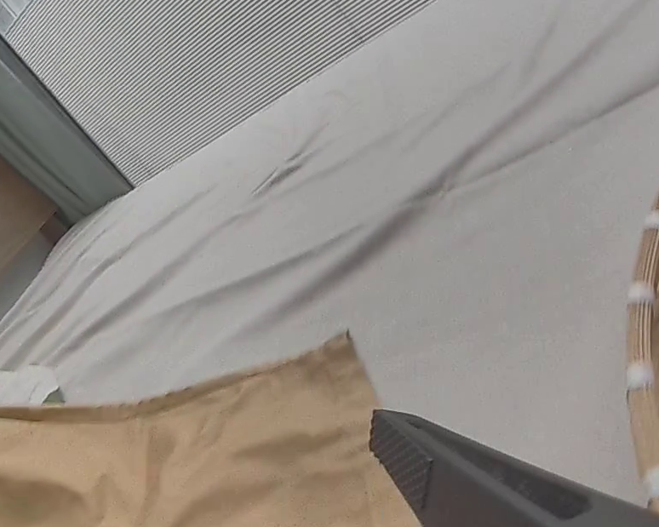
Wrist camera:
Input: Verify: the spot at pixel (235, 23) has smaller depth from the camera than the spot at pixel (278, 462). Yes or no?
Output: No.
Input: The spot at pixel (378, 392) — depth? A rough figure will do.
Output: Roughly 12in.
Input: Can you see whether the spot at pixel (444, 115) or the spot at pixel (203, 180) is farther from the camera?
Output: The spot at pixel (203, 180).
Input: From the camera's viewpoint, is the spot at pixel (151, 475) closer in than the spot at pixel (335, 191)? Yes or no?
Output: Yes.
